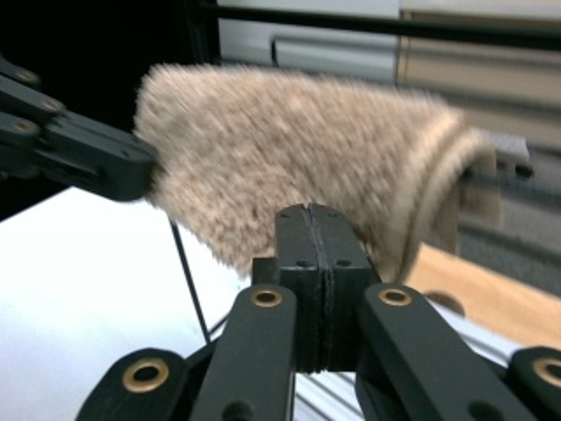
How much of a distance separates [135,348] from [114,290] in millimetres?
89

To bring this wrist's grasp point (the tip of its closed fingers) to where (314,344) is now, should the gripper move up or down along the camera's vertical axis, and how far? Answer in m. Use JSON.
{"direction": "down", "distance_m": 0.022}

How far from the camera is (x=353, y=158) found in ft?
0.446

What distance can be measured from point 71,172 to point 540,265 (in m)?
1.413

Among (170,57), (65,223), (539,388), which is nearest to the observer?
(539,388)

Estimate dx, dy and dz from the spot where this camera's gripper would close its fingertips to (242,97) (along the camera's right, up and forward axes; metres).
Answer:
(-0.022, 0.051, 0.038)

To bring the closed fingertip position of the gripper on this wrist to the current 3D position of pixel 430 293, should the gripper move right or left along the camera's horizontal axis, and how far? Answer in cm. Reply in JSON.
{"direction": "right", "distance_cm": 15.9}

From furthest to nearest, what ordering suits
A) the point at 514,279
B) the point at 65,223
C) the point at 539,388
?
the point at 514,279 > the point at 65,223 > the point at 539,388

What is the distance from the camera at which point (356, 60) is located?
140.5 centimetres

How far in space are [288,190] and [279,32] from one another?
157.0cm

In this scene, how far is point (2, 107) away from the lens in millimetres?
147

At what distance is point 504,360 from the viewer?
0.339 m

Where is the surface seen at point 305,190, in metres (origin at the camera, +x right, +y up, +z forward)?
(0.009, 0.008, 0.143)

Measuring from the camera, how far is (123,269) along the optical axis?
0.458 m

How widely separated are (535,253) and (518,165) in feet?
1.569

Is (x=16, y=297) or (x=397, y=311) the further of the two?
(x=16, y=297)

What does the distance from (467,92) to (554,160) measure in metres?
0.732

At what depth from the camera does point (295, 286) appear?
3.10 inches

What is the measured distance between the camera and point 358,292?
78 millimetres

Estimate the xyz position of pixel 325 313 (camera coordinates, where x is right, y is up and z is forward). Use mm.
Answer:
(9, -22, 81)

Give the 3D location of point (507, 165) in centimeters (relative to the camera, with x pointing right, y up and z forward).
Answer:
(95.1, 18.8, 160.7)

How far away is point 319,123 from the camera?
0.464 feet

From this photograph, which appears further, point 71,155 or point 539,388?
point 71,155

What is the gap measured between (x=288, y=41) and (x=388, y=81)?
0.449 metres

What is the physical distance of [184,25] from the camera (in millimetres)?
1412

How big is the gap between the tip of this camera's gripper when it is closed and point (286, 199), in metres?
0.027
